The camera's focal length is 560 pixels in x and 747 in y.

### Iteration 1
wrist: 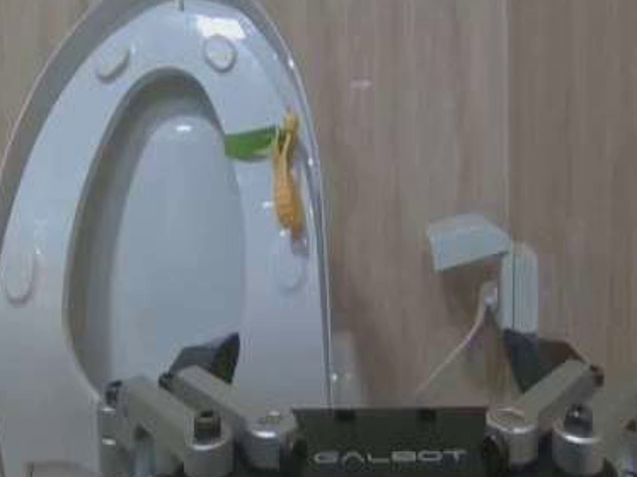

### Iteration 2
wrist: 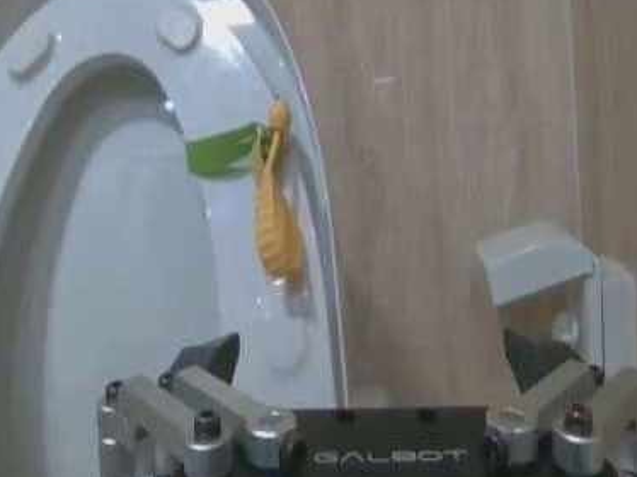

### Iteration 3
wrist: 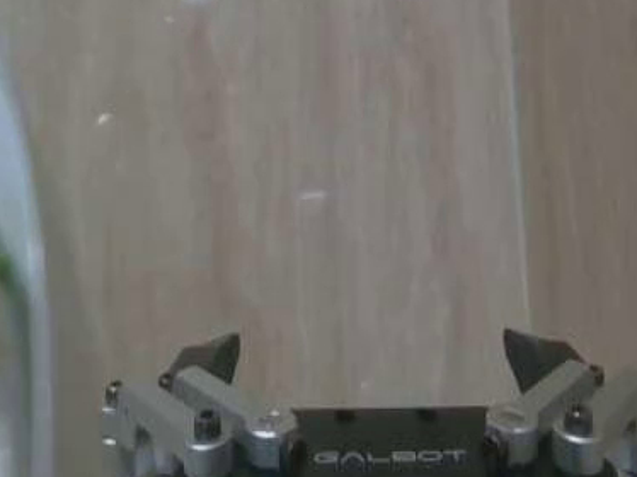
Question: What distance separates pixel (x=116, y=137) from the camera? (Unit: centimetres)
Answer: around 48.4cm

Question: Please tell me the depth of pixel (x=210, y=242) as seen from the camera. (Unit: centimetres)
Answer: around 48.2cm

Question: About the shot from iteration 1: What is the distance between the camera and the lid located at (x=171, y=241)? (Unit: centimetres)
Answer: around 64.1cm

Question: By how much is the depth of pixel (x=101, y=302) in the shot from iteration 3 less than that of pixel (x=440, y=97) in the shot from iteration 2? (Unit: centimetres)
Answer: 16.3cm

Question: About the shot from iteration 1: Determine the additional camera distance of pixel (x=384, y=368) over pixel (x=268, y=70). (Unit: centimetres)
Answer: around 30.1cm

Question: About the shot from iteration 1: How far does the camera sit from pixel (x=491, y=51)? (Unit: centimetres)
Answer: around 84.0cm

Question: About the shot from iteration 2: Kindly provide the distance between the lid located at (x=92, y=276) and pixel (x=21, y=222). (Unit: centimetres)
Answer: around 6.1cm

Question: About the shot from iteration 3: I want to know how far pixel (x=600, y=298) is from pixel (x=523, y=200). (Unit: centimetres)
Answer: around 12.5cm

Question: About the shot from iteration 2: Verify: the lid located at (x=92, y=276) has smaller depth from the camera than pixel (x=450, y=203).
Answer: yes

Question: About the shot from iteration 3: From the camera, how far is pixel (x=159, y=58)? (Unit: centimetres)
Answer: around 48.5cm

